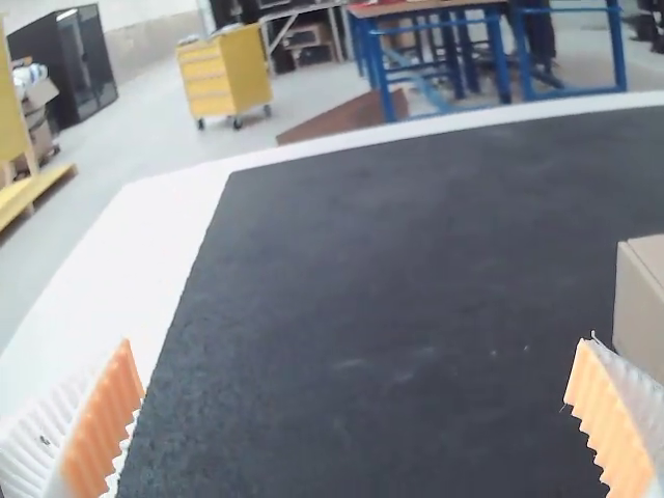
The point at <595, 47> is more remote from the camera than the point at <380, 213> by 4.45 m.
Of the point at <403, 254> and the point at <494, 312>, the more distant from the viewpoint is the point at <403, 254>.
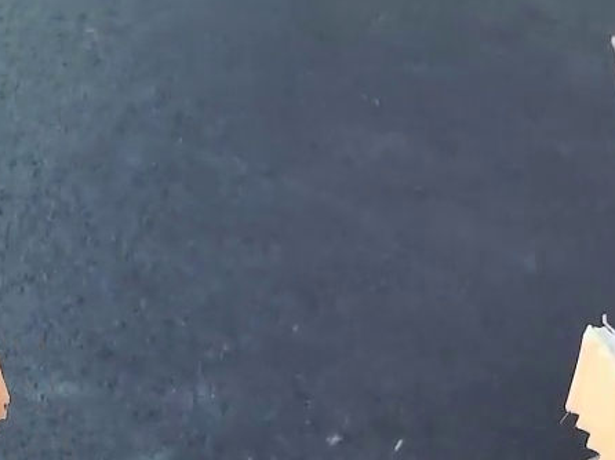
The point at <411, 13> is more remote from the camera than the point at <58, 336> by 0.09 m.
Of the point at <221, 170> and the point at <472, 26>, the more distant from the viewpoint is the point at <472, 26>.
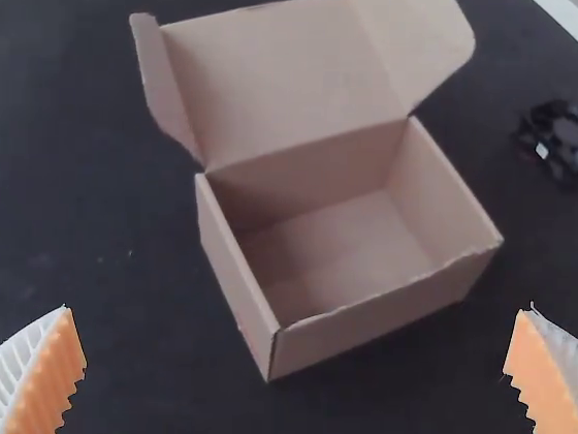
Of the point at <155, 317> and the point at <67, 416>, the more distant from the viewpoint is the point at <155, 317>.
